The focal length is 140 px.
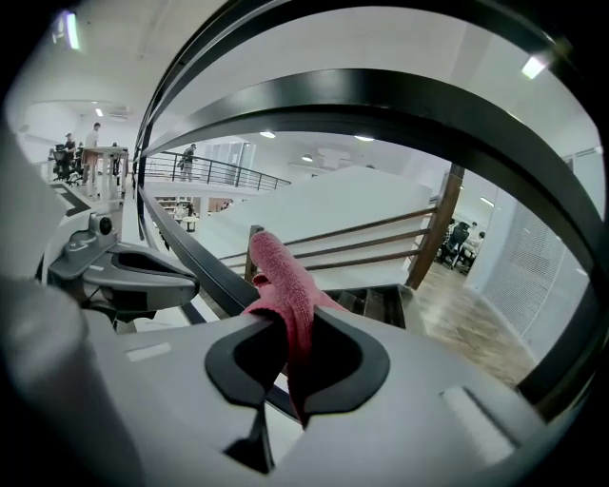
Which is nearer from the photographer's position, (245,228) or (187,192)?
(245,228)

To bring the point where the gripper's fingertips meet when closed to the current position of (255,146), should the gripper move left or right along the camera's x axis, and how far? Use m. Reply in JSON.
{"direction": "left", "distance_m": 1.969}

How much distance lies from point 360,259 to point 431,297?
30.58 inches

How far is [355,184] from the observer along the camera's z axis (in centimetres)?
129.0

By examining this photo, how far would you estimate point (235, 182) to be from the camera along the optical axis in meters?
5.393

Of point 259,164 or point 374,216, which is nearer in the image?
point 374,216

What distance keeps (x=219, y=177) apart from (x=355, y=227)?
5.418 metres

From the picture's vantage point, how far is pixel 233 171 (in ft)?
16.492

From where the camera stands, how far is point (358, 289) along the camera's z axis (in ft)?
4.223

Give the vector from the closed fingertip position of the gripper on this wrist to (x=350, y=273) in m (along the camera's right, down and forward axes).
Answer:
(0.474, 0.307, 1.273)

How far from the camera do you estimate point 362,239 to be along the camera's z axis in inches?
51.43

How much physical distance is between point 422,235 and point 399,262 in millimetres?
331

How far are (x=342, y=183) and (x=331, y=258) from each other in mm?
774

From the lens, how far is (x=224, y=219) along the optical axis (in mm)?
2364

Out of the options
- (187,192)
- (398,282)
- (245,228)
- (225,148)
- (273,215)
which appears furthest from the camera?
(225,148)

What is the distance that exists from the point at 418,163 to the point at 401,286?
3.287 m

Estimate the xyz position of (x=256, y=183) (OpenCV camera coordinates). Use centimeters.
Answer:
(-218.9, -251.4, 618.0)

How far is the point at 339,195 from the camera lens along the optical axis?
137.7 centimetres

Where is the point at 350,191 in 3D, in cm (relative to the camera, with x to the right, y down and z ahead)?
(45.1, -44.7, 131.8)

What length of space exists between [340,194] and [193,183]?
454.8cm

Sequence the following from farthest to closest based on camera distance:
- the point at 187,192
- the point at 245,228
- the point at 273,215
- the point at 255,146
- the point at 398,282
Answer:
the point at 255,146 > the point at 187,192 > the point at 245,228 > the point at 273,215 > the point at 398,282

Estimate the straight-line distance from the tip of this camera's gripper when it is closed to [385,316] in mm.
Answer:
1142

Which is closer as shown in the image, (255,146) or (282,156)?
(255,146)

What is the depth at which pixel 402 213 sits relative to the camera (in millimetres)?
1114

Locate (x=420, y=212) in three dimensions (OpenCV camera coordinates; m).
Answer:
(0.971, -0.211, 1.000)

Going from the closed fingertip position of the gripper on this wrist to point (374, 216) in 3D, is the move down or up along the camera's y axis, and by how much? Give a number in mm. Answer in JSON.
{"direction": "up", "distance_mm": 250}

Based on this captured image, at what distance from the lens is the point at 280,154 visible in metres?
6.430
